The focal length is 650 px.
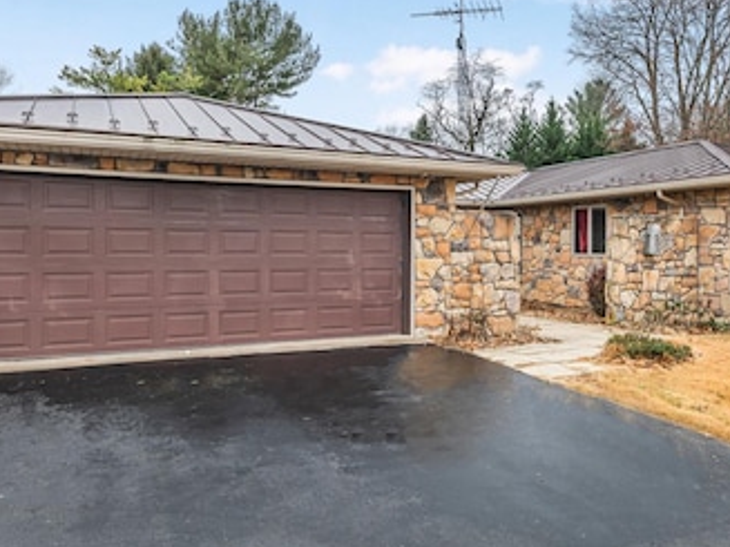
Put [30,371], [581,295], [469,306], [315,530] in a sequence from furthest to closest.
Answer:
[581,295]
[469,306]
[30,371]
[315,530]

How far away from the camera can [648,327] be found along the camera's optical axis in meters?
10.2

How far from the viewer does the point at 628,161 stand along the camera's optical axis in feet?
43.5

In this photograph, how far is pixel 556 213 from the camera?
13189 mm

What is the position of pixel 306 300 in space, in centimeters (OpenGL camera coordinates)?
(-68, -33, -816)

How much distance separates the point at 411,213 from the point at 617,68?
1748cm

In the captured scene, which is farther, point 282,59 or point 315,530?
point 282,59

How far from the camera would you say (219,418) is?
16.9 ft

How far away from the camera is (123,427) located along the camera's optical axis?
4.96 metres

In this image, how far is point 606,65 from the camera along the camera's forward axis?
74.0 feet

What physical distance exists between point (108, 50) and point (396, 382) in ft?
65.4

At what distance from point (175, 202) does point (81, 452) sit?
3703 mm

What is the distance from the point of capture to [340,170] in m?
8.11

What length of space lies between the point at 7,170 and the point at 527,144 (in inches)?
672

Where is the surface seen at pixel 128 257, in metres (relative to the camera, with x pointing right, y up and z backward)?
(-2.55, 0.18, -7.38)

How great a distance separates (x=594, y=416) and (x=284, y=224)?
4.38 metres

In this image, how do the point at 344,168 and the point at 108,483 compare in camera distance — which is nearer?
the point at 108,483

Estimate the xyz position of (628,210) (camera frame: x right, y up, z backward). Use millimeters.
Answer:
(4782, 1132, -11330)

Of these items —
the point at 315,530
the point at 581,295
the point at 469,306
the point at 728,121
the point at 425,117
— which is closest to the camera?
the point at 315,530

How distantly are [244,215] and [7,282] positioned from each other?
2.49m

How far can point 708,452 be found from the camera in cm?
431

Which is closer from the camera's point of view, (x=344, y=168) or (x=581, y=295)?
(x=344, y=168)

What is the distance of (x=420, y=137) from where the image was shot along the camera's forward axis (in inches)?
1029
